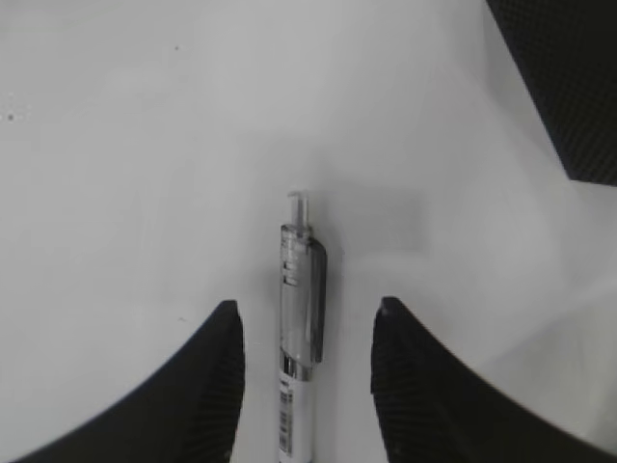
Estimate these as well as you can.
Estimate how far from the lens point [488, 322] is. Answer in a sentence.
The distance between the lens and point [488, 322] is 6.4 inches.
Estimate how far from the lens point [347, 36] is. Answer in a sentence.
The distance between the lens and point [347, 36] is 6.1 inches.
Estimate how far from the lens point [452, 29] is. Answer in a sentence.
The distance between the lens and point [452, 29] is 6.0 inches.
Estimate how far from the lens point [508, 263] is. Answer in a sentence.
The distance between the lens and point [508, 263] is 6.3 inches.
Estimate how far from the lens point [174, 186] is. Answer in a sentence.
The distance between the lens and point [174, 186] is 6.4 inches.
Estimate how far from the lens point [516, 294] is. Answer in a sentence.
The distance between the lens and point [516, 294] is 6.4 inches.
